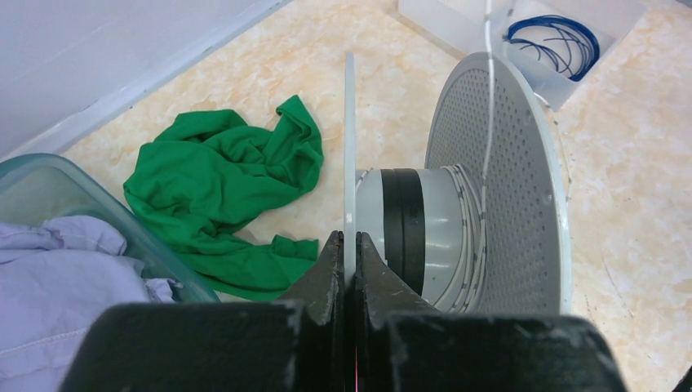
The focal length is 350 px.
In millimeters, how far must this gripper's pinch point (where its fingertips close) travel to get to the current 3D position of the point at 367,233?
8

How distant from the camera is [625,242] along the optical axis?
40.0 cm

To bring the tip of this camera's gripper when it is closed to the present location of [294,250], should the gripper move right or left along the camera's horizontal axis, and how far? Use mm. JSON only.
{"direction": "left", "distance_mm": 65}

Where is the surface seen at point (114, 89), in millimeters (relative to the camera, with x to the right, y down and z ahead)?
(-357, -160, 525)

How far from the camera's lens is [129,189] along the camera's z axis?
14.78 inches

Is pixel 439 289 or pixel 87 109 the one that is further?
pixel 87 109

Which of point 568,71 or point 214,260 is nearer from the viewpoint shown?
point 214,260

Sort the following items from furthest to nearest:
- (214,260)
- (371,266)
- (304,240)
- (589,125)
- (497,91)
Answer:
(589,125) > (304,240) > (214,260) > (497,91) > (371,266)

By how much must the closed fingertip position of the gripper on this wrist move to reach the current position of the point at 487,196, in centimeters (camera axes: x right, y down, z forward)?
(5.8, -1.9, 0.2)

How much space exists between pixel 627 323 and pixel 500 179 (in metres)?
0.355

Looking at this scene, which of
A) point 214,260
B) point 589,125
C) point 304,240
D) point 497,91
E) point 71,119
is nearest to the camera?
point 497,91

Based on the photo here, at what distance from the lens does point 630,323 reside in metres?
0.368

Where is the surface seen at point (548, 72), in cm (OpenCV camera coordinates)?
(24.5, -15.4, 43.5)

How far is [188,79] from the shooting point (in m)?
0.532

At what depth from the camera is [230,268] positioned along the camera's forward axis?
387mm

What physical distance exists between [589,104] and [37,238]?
716 mm

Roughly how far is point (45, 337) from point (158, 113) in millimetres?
315

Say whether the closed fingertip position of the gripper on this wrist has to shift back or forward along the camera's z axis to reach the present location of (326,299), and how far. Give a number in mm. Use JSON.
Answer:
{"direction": "back", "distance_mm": 70}

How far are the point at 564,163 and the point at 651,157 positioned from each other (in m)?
0.109

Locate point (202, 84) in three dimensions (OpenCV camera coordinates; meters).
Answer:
(-0.224, -0.167, 0.527)

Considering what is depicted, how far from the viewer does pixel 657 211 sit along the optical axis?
41.2cm

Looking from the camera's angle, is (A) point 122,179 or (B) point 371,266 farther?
(A) point 122,179

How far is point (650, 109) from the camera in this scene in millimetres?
465

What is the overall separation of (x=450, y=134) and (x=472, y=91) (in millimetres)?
33

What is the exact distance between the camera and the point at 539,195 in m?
0.113

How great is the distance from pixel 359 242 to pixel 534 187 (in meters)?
0.063

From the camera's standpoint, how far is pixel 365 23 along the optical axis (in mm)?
554
